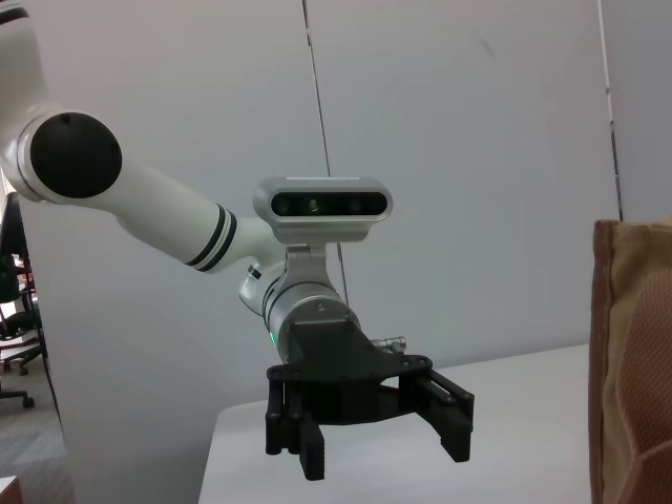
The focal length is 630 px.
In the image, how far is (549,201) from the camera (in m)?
0.894

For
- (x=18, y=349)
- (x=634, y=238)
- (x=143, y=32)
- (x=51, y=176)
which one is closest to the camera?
(x=634, y=238)

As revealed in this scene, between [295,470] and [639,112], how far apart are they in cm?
65.3

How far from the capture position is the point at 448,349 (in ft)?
2.924

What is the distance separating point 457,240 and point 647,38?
0.362 meters

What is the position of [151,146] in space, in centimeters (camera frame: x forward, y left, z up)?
(81.6, 24.4, 13.7)

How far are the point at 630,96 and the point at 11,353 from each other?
4.962m

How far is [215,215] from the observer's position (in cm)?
53.5

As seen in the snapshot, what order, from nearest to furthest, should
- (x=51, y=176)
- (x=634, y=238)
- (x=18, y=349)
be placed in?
(x=634, y=238)
(x=51, y=176)
(x=18, y=349)

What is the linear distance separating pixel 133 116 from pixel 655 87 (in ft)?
2.235

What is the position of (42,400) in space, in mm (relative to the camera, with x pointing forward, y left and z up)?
(3795, 1776, -870)

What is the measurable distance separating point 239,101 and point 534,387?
1.666 ft

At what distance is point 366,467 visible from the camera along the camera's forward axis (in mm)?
585

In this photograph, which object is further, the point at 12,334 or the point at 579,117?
the point at 12,334

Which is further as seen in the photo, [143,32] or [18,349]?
[18,349]

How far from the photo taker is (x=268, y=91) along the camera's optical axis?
828 millimetres

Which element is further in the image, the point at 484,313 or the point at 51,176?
the point at 484,313

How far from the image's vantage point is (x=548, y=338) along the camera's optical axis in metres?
0.908

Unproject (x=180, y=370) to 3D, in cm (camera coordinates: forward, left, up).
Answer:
(84.8, 21.7, -15.5)

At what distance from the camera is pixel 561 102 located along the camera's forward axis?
883mm

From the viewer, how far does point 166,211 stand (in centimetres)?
50.5

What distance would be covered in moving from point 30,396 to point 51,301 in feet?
11.725

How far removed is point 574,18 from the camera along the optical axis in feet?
2.867
